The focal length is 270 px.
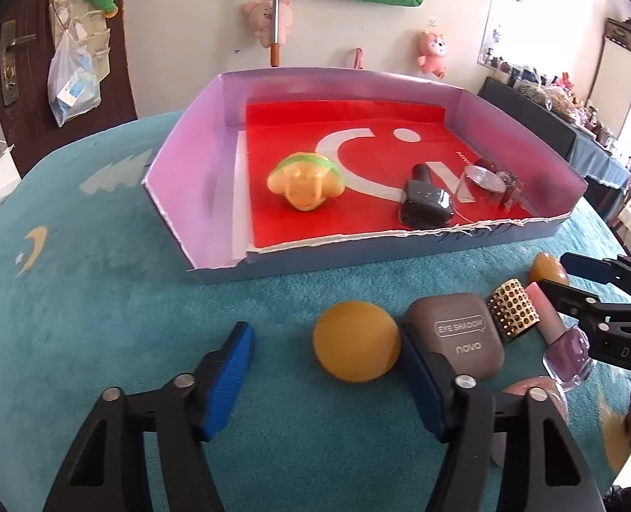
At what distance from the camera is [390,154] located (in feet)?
0.795

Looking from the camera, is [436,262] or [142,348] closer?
[142,348]

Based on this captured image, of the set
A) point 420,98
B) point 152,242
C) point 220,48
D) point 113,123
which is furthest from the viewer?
point 220,48

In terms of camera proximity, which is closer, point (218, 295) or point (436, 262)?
point (218, 295)

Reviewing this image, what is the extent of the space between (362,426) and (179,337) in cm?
9.5

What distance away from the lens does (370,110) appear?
276mm

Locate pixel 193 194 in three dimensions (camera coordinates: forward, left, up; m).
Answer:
(0.139, 0.070, 0.035)

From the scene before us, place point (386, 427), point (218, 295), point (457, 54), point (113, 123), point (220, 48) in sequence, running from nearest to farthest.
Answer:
point (386, 427) < point (218, 295) < point (113, 123) < point (220, 48) < point (457, 54)

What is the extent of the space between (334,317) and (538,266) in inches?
6.11

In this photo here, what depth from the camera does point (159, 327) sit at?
0.389 feet

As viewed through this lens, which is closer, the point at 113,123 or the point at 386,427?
the point at 386,427

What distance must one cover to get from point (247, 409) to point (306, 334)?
45 millimetres

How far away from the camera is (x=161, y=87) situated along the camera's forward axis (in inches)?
35.64

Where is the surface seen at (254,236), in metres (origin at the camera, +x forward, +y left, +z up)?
(0.158, 0.036, 0.012)

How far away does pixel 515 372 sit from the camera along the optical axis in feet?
0.353

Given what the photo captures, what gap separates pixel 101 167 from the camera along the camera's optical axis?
0.226 m

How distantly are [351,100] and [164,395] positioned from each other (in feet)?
1.014

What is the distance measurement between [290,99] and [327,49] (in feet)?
3.257

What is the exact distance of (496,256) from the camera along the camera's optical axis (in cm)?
16.3

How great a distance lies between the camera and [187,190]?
0.427 feet

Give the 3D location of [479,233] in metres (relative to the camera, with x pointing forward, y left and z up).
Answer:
(0.132, -0.093, 0.013)

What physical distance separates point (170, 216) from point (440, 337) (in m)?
0.128

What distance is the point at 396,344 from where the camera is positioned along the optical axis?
10.5 cm
